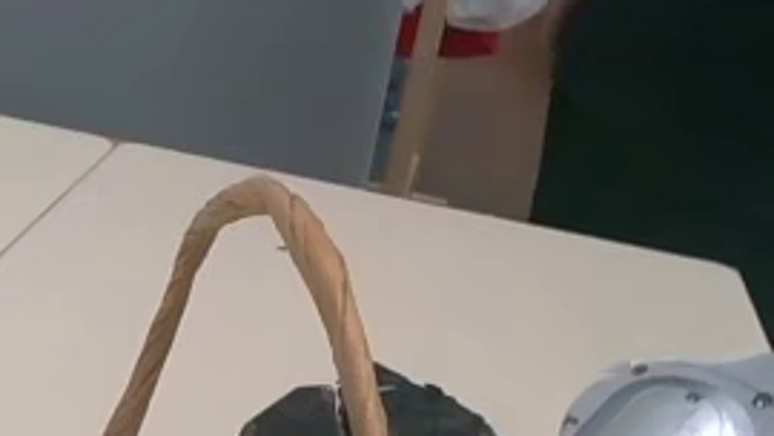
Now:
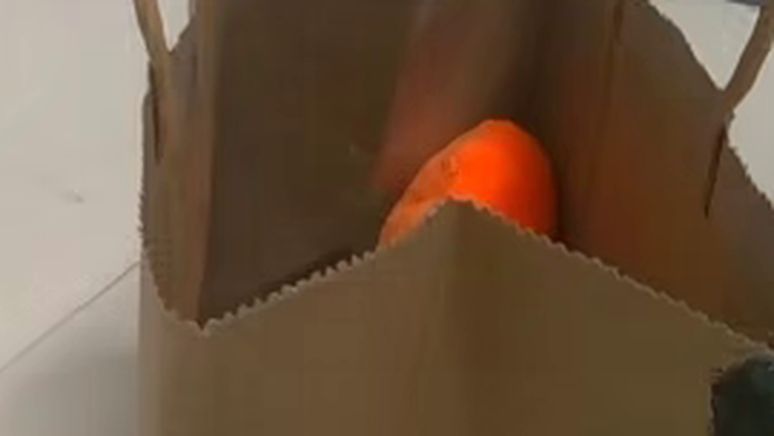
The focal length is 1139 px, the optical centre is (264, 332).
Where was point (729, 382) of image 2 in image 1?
on the gripper
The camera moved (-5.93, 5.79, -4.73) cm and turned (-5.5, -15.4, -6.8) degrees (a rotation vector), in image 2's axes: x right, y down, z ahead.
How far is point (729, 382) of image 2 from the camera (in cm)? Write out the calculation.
Match in image 1: it moves with the camera, so can't triangulate
Estimated depth ≈ 10.0 cm
